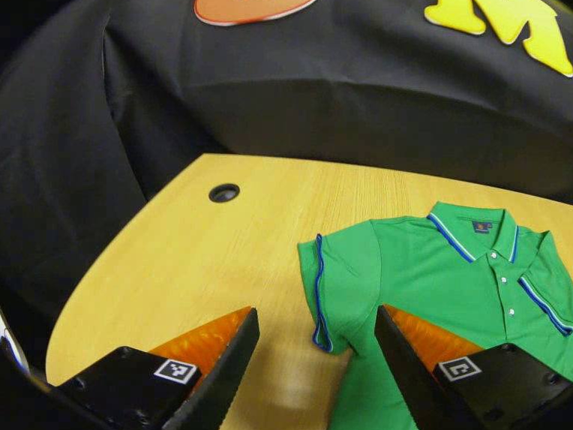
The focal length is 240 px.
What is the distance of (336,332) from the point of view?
0.189 metres

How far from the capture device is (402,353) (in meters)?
0.087

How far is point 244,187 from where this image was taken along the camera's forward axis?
0.396m

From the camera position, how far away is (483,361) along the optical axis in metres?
0.052

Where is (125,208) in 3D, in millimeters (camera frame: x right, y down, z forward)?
(-429, -19, 533)

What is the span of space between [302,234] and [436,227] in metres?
0.184

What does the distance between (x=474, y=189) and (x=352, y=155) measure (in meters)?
0.251

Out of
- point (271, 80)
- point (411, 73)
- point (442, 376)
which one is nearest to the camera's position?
point (442, 376)

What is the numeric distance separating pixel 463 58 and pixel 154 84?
60.0 cm

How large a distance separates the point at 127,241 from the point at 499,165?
671 mm

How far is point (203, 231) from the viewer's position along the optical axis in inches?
12.47

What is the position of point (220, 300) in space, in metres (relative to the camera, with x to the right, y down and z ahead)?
(-0.071, 0.100, 0.230)

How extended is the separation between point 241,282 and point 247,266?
2.6 cm

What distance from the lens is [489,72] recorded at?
212 millimetres

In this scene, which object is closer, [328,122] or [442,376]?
[442,376]

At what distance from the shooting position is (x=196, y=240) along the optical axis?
0.304m

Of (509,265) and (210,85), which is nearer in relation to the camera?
(509,265)

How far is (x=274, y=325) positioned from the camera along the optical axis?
203 mm

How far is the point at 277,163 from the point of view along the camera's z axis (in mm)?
452

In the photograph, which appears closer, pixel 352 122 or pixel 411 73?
pixel 411 73

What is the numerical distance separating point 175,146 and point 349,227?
47.1 cm

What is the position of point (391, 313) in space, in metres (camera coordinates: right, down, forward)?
(0.062, 0.069, 0.125)

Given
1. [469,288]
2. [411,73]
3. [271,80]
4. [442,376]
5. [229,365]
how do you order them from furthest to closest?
[271,80], [411,73], [469,288], [229,365], [442,376]
